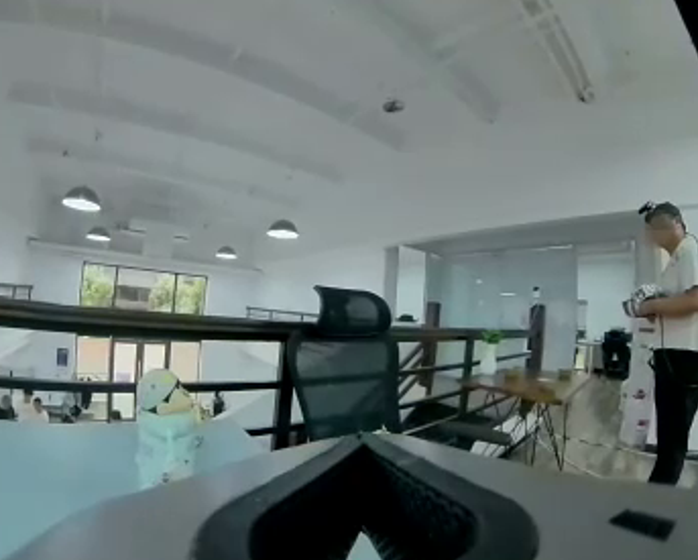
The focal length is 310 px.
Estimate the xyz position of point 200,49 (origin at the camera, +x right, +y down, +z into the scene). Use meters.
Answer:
(-1.517, -2.570, 2.618)

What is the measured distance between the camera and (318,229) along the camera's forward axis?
6.08 m

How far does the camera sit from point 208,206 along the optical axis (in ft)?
19.37

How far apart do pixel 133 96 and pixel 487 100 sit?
4.57 m

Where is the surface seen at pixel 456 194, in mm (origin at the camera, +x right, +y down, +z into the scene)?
(1564, -1217, 4300)

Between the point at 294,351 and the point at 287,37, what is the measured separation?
3333 mm

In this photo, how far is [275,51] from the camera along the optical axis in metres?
2.87

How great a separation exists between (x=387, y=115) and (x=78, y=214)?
6166 mm

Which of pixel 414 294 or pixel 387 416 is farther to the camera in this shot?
pixel 414 294

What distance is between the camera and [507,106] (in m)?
3.51

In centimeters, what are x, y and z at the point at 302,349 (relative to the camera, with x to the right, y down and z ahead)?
(-13.8, 20.9, 89.2)

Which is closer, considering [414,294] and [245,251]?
[414,294]

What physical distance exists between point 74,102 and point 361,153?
4.35 m

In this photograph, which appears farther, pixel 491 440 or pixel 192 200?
pixel 192 200

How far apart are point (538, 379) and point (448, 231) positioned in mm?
2898

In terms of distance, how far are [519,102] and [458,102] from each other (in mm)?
771

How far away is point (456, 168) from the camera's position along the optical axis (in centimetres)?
427.7

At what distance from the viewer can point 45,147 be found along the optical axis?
3.20 metres

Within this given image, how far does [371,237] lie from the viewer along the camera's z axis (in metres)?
5.28

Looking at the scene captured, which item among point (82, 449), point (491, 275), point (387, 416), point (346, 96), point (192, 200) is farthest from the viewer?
point (192, 200)

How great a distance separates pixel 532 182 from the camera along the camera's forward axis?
359.5 centimetres

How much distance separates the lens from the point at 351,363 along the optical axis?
1020mm

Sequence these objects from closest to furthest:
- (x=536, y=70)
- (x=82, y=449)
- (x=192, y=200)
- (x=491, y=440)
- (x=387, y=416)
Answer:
1. (x=82, y=449)
2. (x=491, y=440)
3. (x=387, y=416)
4. (x=536, y=70)
5. (x=192, y=200)
